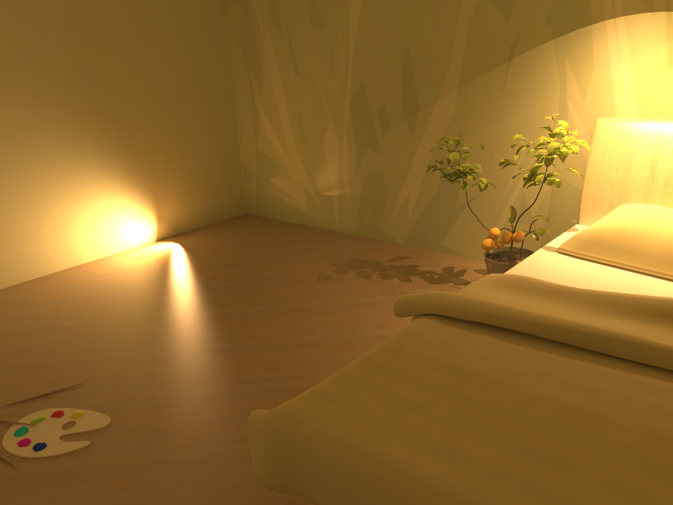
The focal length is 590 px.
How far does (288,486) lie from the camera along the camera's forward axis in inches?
56.0

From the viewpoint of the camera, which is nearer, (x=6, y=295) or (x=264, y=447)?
(x=264, y=447)

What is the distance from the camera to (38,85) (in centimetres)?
357

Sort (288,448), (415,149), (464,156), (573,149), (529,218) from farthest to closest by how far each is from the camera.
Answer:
(415,149) → (529,218) → (464,156) → (573,149) → (288,448)

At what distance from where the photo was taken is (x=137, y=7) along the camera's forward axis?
3.95 meters

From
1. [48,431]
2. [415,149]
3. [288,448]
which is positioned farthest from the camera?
[415,149]

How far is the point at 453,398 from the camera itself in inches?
59.0

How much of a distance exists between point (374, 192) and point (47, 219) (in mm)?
2132

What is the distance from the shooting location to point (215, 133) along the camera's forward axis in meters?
4.62

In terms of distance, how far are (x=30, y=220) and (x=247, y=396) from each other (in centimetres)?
219

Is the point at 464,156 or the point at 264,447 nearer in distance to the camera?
the point at 264,447

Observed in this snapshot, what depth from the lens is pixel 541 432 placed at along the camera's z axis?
4.43ft

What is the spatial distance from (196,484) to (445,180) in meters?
2.41

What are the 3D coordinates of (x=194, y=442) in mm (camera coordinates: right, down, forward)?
(-500, 669, 2068)

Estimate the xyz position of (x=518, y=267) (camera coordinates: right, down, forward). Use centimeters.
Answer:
(75, 6, 245)

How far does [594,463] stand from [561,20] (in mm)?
2411

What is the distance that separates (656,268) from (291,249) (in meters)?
2.36

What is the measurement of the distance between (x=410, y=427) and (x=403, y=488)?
19cm

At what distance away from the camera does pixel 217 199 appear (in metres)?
4.75

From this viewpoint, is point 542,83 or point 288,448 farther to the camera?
point 542,83

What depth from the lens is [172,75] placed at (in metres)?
4.25

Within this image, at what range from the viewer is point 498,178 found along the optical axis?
134 inches

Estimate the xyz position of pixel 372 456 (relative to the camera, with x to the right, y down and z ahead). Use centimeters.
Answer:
(8, 45, 130)
